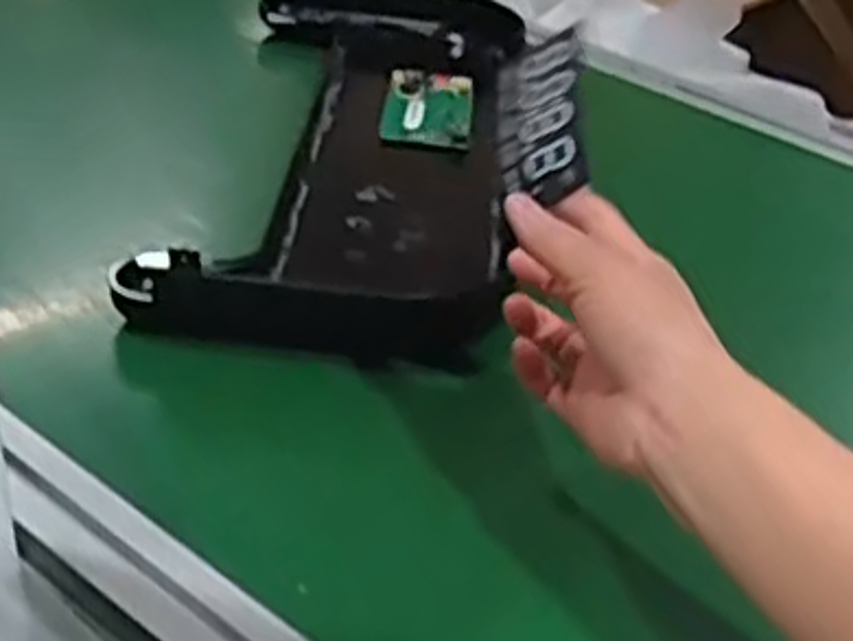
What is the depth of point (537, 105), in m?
0.55
